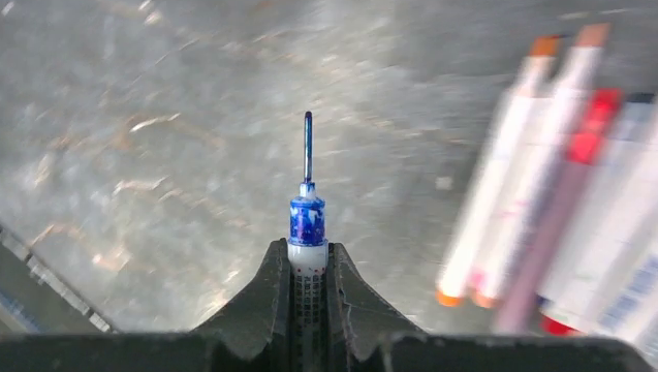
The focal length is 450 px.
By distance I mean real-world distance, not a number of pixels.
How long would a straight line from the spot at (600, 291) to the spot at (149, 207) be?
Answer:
Close to 22.9 cm.
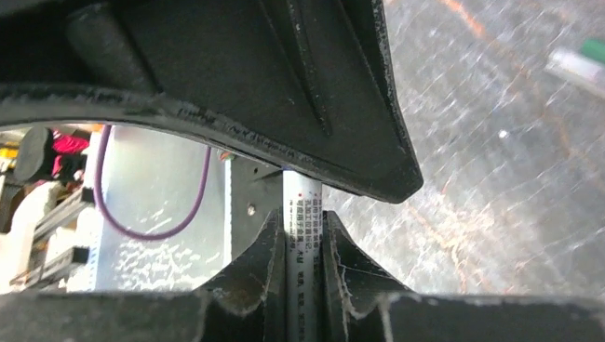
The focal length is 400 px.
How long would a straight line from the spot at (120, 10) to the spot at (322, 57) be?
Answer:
Close to 4.7 cm.
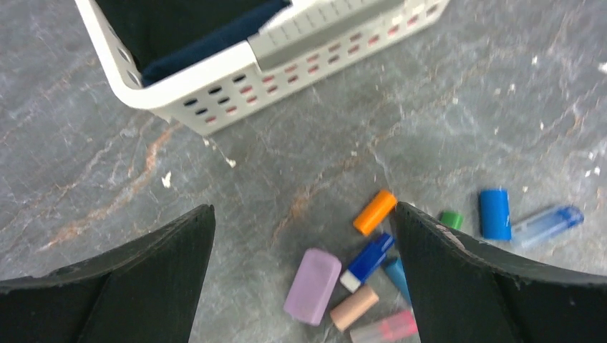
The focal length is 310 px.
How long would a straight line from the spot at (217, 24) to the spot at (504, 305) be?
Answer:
Close to 16.6 cm.
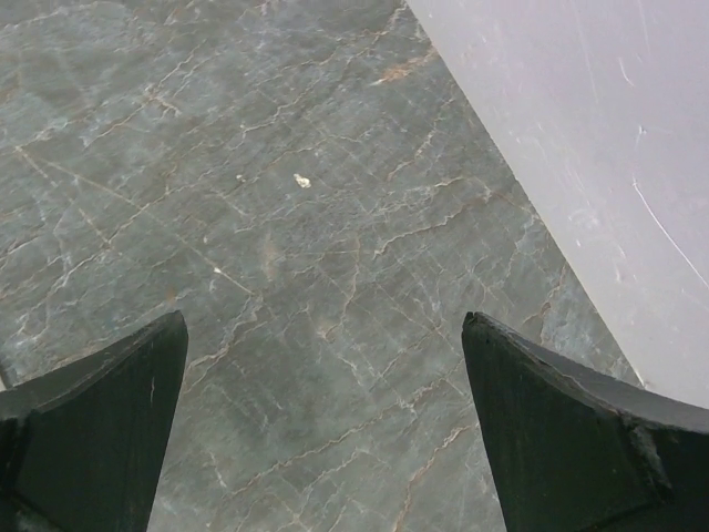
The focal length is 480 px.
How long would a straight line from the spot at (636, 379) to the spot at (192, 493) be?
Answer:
Close to 27.4 cm.
